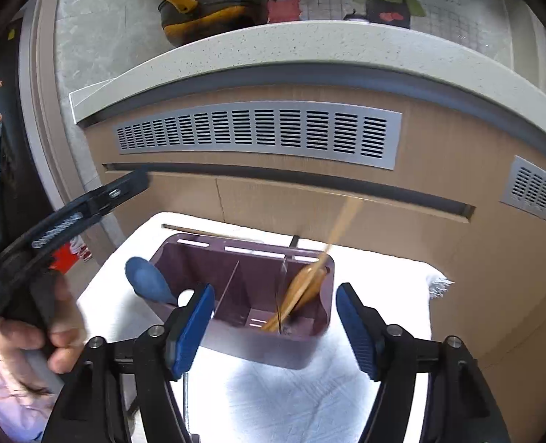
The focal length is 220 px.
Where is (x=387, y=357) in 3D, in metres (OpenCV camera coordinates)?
(0.042, 0.049, 0.062)

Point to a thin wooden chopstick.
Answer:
[199, 232]

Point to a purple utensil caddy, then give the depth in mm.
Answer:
(239, 340), 179 mm

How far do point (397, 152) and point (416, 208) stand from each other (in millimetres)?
92

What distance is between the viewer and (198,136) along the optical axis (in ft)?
1.14

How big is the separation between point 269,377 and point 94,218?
0.756 ft

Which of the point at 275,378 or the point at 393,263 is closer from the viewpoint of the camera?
the point at 275,378

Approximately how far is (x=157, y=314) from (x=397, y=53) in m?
0.38

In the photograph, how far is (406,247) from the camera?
1.049ft

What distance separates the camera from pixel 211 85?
11.27 inches

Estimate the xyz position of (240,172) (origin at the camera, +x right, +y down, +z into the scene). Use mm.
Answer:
(-57, -84, 377)

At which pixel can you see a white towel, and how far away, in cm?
(366, 282), 30.0 cm

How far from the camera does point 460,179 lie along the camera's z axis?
225 mm

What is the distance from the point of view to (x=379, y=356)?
6.4 centimetres

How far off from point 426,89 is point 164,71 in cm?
37.3

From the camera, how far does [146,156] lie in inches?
16.64

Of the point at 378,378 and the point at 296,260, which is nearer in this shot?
the point at 378,378

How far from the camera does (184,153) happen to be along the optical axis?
0.38 metres

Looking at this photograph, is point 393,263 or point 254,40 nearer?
point 254,40

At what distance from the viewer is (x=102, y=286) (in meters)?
0.30

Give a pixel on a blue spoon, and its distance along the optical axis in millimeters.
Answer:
(147, 280), 194 millimeters
